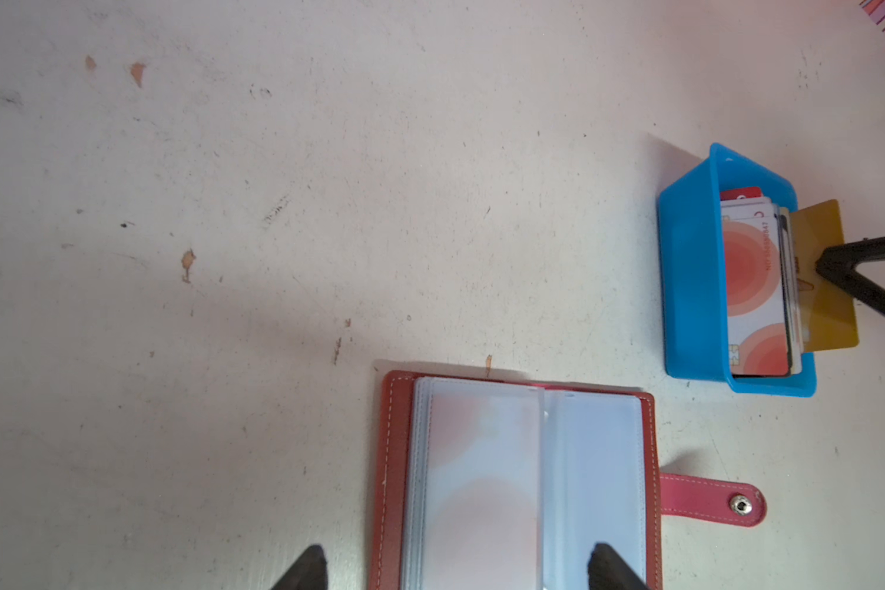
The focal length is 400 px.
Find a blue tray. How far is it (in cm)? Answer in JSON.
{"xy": [692, 266], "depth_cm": 22.5}
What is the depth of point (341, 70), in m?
0.17
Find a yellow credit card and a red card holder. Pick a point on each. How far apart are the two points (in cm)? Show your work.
Yellow credit card: pixel (818, 231), depth ≈ 24.1 cm
Red card holder: pixel (700, 496), depth ≈ 21.9 cm
Gap in the image plane ≈ 16.6 cm
Depth gap = 24.1 − 21.9 = 2.2 cm
Total distance = √(gap in the image plane² + depth gap²) = √(16.6² + 2.2²) = 16.7 cm
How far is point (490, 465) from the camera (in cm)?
16.5
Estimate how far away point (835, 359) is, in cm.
34.6
